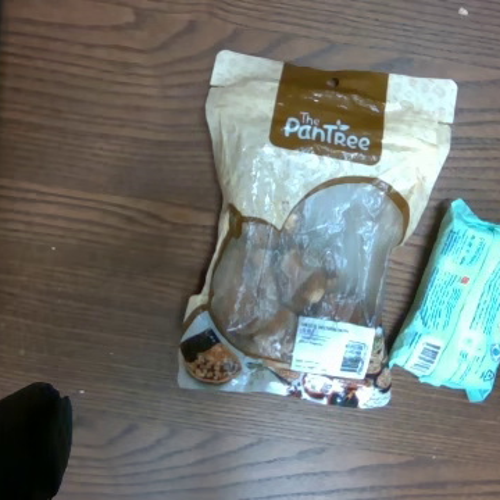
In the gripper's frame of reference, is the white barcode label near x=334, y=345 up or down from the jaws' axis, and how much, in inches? 4.2 inches down.
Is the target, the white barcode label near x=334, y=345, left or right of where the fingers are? Right.
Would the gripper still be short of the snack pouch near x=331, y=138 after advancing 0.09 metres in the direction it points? Yes.
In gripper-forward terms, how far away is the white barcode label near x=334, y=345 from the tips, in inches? About 6.3 inches.
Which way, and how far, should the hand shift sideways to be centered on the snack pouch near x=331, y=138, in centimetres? 3.0 centimetres right.
